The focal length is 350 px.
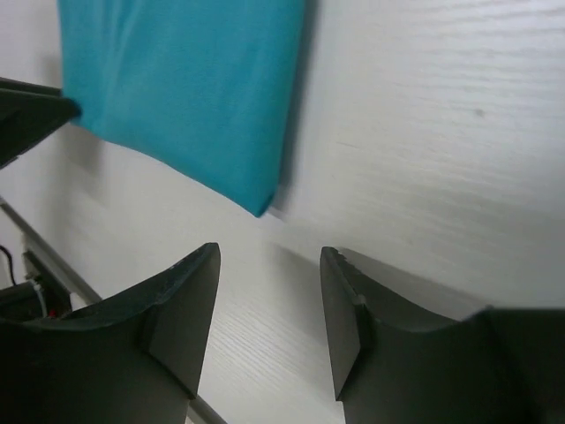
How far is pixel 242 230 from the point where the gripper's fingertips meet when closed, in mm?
47

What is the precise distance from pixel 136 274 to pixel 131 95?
0.160 meters

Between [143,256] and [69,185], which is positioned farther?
[69,185]

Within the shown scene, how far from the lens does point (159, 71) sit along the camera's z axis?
0.626 feet

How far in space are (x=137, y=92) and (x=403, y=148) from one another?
16.5 centimetres

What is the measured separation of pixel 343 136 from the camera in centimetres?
13.8

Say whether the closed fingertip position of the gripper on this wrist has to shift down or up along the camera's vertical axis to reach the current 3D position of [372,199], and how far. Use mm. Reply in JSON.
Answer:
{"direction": "up", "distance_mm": 24}

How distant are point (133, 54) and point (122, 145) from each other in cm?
6.5

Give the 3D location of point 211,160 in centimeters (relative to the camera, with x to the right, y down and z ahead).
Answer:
(-3.6, -2.8, 17.3)

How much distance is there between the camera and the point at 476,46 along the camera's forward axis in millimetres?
102

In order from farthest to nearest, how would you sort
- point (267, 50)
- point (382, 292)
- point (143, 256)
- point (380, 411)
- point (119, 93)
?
point (143, 256) → point (119, 93) → point (267, 50) → point (382, 292) → point (380, 411)

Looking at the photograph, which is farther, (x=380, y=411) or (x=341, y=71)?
(x=341, y=71)

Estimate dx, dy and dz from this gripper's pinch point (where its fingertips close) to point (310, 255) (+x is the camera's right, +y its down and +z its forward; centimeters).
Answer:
(1.9, 0.2, 1.4)

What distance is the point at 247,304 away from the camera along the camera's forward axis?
0.205 m

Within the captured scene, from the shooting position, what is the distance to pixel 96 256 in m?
0.362

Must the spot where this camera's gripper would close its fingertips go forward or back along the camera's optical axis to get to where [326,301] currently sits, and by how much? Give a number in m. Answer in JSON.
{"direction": "back", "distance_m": 0.025}

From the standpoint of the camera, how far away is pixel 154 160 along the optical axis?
23.9cm

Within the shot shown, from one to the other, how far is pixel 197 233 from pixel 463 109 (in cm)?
16.7

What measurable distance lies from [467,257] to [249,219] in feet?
0.353

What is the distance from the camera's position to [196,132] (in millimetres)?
178

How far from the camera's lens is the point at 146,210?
0.862 feet

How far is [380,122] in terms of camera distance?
0.415 ft

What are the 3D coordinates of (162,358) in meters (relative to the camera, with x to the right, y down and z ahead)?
(-0.028, 0.033, 0.080)

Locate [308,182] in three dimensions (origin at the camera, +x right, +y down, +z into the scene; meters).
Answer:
(0.011, -0.016, 0.155)

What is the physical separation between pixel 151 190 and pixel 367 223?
173 millimetres

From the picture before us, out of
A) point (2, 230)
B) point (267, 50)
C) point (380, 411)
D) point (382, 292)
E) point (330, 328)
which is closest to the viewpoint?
point (380, 411)

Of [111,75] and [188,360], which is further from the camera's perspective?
[111,75]
